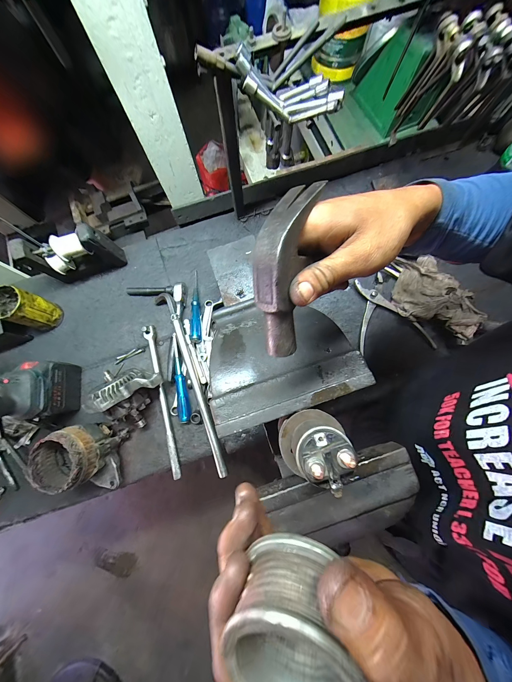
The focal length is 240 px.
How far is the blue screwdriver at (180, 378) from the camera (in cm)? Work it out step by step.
Edge pixels: (175, 335), (182, 423)
Real span across the line of sight ≈ 20.1 cm
Span in the image = √((182 - 175)² + (423 - 335)²) = 88 px
Distance = focal length · real span / span in the image = 240 · 20.1 / 88 = 54.8 cm
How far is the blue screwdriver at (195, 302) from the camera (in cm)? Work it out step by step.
Edge pixels: (196, 271), (195, 343)
Real span across the line of sight ≈ 18.0 cm
Span in the image = √((196 - 195)² + (343 - 271)²) = 72 px
Distance = focal length · real span / span in the image = 240 · 18.0 / 72 = 60.0 cm
